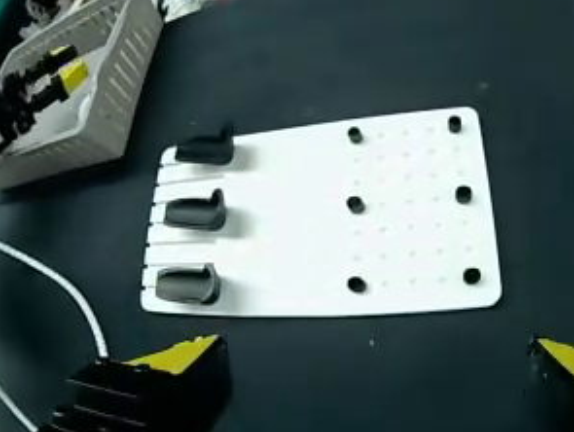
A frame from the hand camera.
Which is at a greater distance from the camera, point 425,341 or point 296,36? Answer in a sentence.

Of the pair point 425,341 and point 296,36, the one farther out is point 296,36.

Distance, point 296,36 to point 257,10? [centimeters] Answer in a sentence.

Point 296,36 and point 257,10 are 8.3 cm apart.

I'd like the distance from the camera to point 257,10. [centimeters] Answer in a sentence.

The image puts point 257,10 at a depth of 45.2 cm.

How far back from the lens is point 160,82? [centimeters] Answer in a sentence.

The estimated depth of point 160,82 from the camera is 46.9 cm.

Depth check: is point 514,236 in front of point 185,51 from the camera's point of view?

Yes.

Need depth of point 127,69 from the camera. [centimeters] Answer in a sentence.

The distance between the lens and point 127,69 is 44.8 cm.

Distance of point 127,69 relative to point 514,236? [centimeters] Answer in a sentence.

Between point 514,236 and point 127,69, the distance is 44.7 cm.

